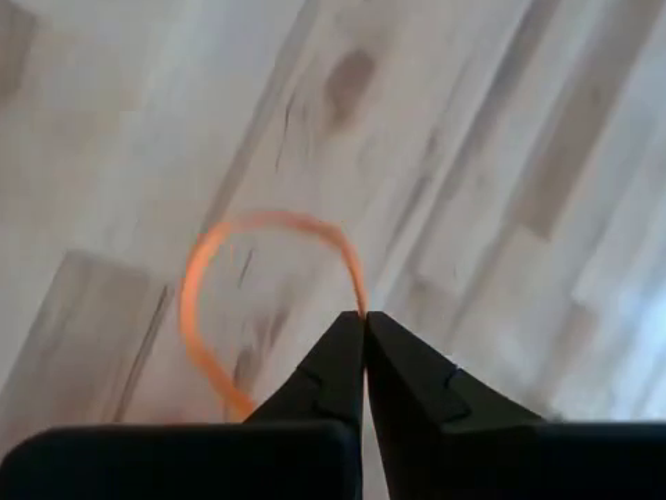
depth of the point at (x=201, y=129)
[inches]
6.2
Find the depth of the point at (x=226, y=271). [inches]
6.9
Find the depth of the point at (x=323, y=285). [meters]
0.196
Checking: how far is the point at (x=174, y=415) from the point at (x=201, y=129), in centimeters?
11.2
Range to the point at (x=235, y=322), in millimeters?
181
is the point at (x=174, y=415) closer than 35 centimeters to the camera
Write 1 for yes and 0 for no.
1
